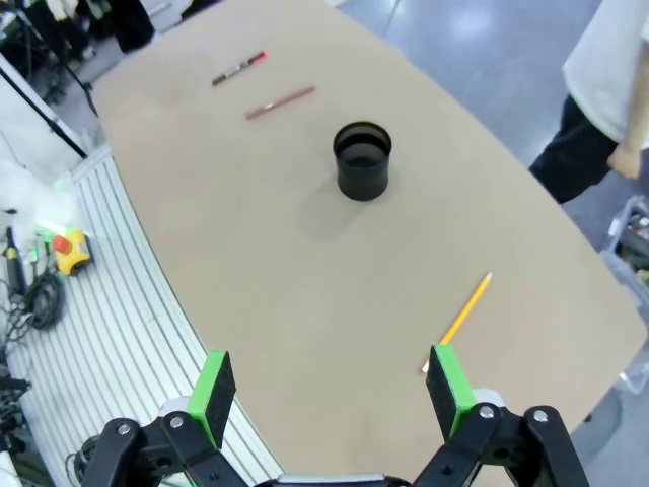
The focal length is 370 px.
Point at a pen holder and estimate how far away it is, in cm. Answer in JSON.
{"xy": [361, 144], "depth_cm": 54.9}
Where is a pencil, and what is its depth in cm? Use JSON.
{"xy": [481, 288], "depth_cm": 51.3}
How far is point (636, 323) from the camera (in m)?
0.463
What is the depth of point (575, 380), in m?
0.455
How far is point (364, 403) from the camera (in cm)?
48.8
